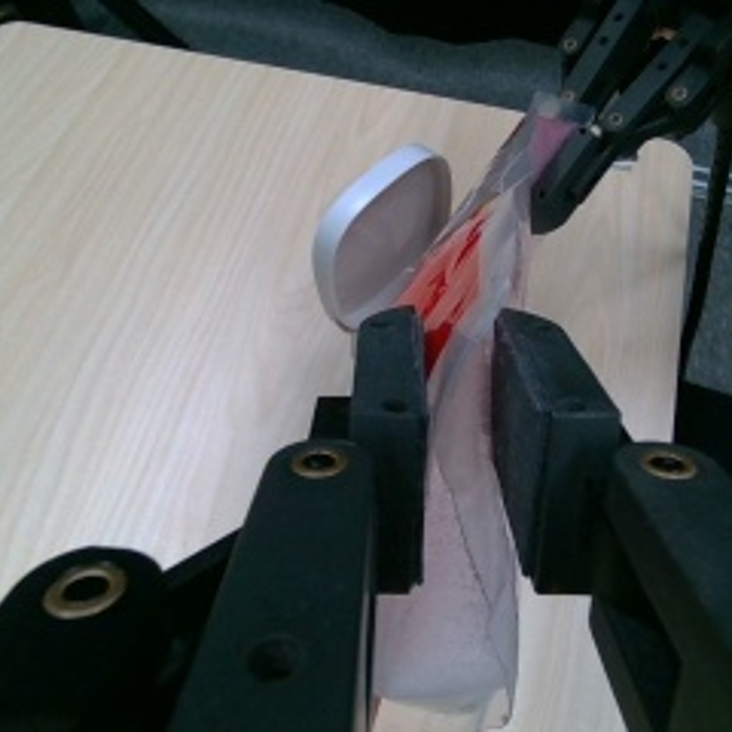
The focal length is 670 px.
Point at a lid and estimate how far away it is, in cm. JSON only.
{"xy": [385, 218], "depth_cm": 27.6}
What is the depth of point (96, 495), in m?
0.38
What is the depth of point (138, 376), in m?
0.41
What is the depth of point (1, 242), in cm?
46.0
